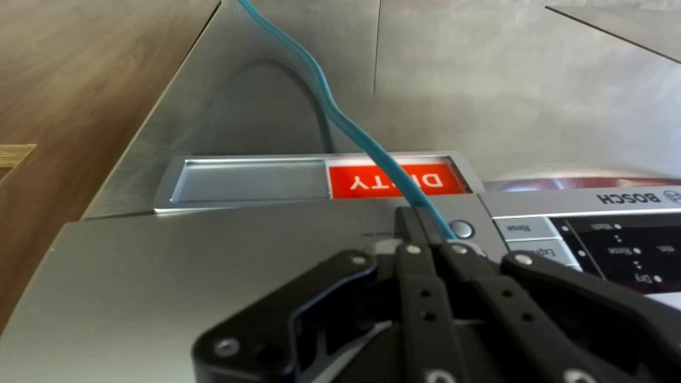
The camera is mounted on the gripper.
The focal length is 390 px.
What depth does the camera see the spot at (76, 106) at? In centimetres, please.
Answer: 31.9
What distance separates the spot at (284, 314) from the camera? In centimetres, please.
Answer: 9.6
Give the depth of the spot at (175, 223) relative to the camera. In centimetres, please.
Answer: 18.2
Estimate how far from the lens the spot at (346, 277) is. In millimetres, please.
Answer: 112
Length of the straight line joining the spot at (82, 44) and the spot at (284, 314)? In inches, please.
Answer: 18.6
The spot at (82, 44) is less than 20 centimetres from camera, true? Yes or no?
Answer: no
